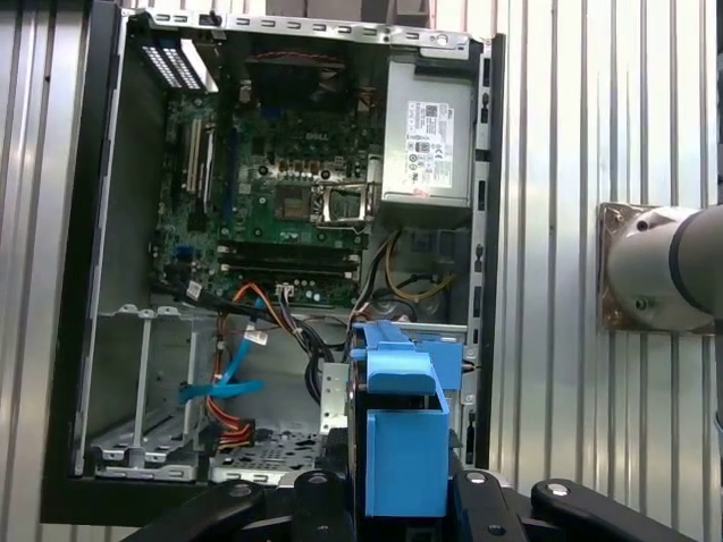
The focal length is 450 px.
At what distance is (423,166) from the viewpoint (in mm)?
400

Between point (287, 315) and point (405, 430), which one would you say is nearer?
point (405, 430)

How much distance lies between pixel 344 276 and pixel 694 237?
35.9 cm

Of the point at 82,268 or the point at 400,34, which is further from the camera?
the point at 400,34

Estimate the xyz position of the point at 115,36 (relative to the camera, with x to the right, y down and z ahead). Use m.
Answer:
(-0.212, -0.202, 0.385)

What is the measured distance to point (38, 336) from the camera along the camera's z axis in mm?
529

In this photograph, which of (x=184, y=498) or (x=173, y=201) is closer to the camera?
(x=184, y=498)

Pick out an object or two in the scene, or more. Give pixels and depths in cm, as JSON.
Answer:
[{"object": "carrier", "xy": [402, 434], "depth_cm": 11.0}]

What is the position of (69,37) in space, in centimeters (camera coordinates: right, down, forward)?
(-36.6, -29.3, 56.1)

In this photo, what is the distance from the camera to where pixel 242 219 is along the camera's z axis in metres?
0.531

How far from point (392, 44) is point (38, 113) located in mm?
454

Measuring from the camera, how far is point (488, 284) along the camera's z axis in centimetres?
38.2

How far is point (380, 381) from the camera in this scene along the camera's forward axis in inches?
4.37

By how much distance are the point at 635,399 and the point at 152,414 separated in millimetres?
572

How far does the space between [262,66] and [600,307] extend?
0.473 m

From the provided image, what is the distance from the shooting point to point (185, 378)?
52.7 centimetres

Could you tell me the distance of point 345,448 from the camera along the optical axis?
0.446ft

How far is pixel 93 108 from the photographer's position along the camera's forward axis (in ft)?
1.232
